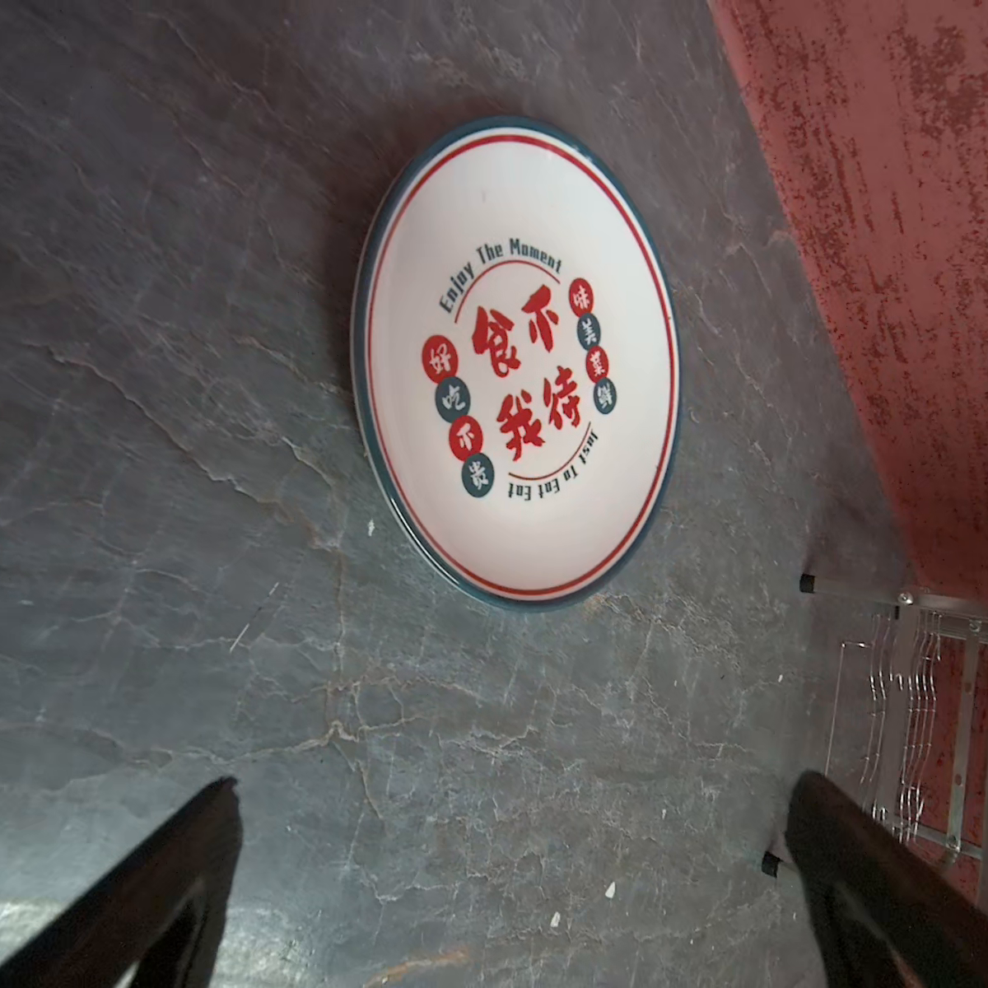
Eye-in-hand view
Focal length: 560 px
How big is the sideways gap from the hand to the top plate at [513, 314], and which way? Reply in plain English.
Answer: That's 0.1 centimeters left.
Measure how far the top plate sits above or below the gripper's centerline in the wrist view. Reply in plain English.
Answer: Moving 4.0 centimeters up aligns it.
In the approach direction, what's the distance between the fingertips and the top plate? Reply in plain English.
Answer: 19.9 centimeters from the fingertips.
